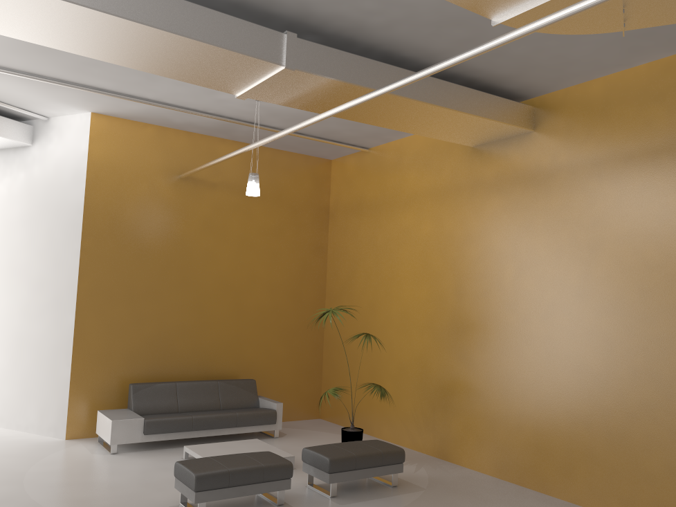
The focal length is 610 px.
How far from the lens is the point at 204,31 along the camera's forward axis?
4938 mm

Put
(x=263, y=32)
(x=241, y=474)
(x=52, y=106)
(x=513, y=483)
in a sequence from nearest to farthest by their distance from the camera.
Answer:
(x=263, y=32)
(x=241, y=474)
(x=513, y=483)
(x=52, y=106)

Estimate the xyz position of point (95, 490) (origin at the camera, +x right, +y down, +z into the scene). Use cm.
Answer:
(-243, 238, 620)

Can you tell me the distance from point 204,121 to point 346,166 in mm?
2657

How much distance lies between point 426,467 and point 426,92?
178 inches

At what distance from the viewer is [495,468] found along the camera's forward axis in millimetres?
7271

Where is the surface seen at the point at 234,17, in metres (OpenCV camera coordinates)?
(-0.86, -1.96, 5.09)

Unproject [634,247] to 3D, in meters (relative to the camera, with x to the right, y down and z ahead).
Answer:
(2.94, -0.06, 6.06)

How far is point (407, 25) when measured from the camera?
18.1 ft

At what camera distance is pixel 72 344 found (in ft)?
27.5

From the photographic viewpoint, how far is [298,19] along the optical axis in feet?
18.0

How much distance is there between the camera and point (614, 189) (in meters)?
6.28

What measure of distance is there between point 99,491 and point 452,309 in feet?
15.2

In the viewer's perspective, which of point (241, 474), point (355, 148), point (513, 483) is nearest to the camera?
point (241, 474)

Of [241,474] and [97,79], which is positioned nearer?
[241,474]

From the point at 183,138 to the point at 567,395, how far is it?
6450 millimetres

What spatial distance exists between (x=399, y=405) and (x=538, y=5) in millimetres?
6062

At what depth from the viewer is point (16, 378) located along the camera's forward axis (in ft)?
28.9

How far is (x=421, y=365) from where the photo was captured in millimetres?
8494

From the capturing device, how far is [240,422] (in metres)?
8.50

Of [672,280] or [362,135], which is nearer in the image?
[672,280]

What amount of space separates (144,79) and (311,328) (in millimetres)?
4983
